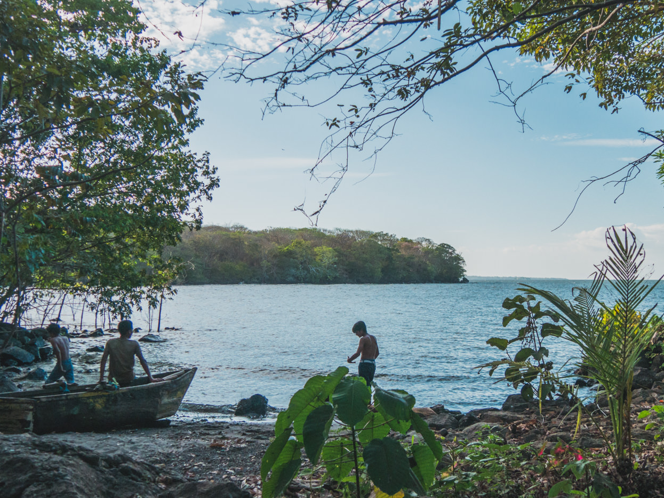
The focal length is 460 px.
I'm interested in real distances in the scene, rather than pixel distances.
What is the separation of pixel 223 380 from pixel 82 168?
7.85 meters

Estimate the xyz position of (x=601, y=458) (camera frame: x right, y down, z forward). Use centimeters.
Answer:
(204, 158, 353)

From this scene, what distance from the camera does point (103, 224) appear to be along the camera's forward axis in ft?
39.6

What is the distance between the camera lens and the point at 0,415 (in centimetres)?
656

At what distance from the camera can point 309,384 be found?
230 cm

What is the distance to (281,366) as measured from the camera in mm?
18364

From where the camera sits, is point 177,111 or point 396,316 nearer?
point 177,111

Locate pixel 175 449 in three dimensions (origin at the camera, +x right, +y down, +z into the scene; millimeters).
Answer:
(-2115, 2699, 6218)

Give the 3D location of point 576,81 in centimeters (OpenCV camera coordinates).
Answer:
(292, -200, 558)

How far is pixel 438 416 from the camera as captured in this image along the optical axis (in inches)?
343

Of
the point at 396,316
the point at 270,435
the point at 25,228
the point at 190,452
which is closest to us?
the point at 190,452

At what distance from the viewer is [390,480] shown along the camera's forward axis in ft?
6.53

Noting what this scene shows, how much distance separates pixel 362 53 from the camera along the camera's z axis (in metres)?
3.65

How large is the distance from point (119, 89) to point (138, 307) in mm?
11372

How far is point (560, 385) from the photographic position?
3.75 metres

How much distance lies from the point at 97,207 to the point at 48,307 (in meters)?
2.90

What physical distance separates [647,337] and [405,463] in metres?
2.24

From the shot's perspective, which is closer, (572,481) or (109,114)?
(572,481)

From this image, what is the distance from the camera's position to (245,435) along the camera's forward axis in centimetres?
783

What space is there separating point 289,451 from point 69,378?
9.57 metres

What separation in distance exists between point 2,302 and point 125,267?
10.4 ft

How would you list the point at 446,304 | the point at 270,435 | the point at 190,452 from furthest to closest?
the point at 446,304
the point at 270,435
the point at 190,452

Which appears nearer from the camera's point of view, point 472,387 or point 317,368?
point 472,387
